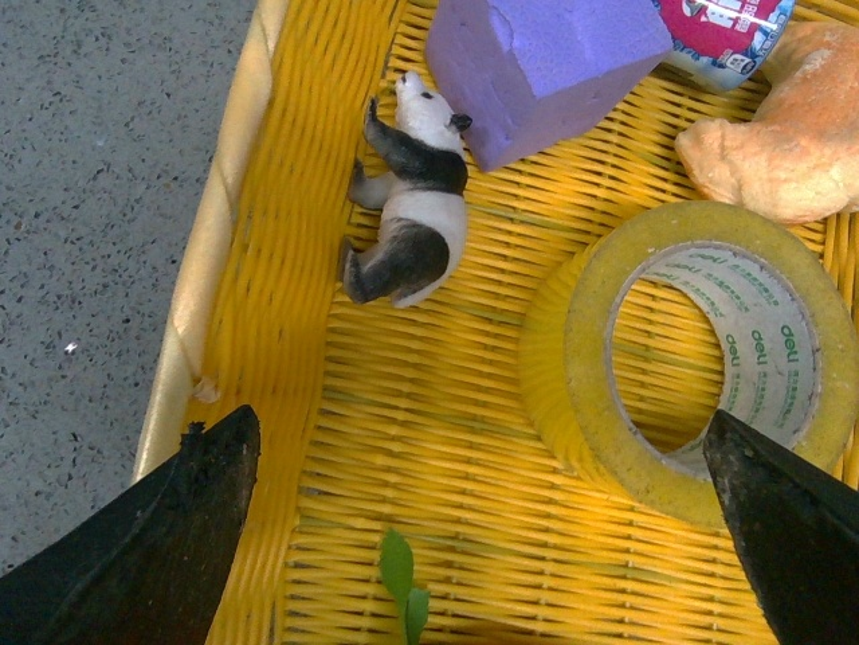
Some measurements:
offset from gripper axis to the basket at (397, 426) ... 22 millimeters left; 67 millimeters down
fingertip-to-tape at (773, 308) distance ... 155 millimeters
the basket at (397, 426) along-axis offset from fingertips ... 80 millimeters
